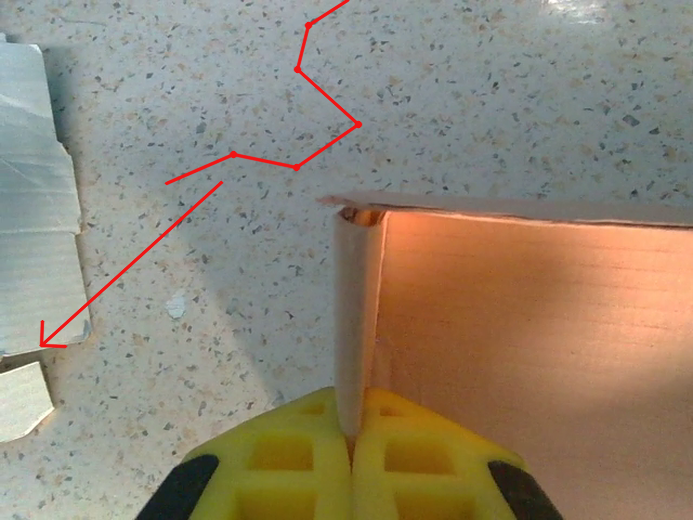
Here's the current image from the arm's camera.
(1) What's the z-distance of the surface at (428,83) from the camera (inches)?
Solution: 6.0
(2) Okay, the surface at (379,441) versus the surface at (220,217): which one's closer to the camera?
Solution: surface at (379,441)
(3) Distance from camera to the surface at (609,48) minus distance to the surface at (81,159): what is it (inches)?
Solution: -1.3
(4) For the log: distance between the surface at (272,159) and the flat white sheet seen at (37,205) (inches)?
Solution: 3.6
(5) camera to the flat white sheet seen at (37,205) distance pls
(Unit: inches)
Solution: 6.3
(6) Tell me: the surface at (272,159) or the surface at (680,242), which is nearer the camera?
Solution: surface at (680,242)
